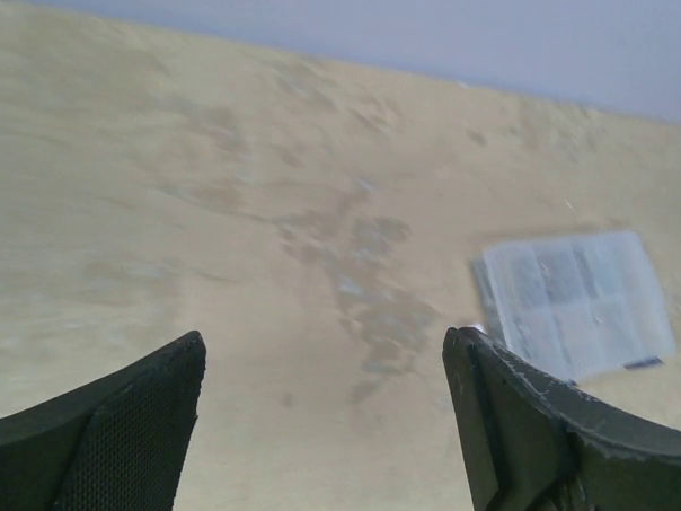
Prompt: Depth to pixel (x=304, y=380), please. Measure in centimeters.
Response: 39.3 cm

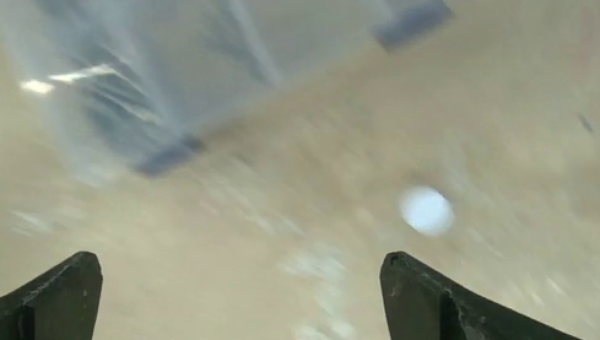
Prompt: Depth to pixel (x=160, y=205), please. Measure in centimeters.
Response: 26.8 cm

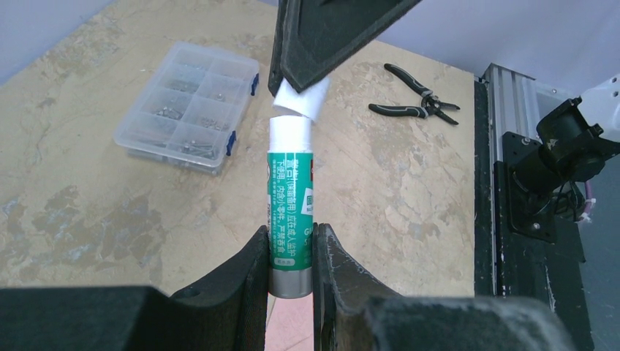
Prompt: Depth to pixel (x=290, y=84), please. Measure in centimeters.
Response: 12.5 cm

